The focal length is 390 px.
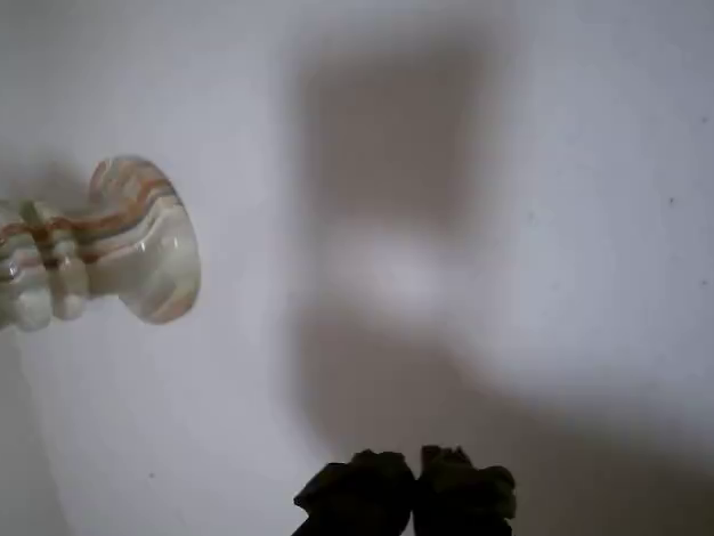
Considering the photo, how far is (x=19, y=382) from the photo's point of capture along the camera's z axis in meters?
0.31

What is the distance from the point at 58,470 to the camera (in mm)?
350

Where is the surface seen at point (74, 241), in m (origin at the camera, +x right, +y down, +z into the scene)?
(-0.086, -0.008, 0.115)

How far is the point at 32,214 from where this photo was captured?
4.36 inches

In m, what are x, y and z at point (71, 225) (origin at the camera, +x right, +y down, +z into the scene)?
(-0.088, -0.013, 0.116)

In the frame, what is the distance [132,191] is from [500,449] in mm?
147

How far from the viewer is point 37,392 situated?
0.31 meters

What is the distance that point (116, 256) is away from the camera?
126 millimetres

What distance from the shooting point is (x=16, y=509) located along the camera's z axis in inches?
13.32

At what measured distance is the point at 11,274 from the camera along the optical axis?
10.1cm

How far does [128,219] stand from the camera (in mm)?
131

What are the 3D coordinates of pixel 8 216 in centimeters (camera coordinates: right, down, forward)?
(-9.9, -1.5, 10.6)

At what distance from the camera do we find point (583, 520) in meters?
0.11
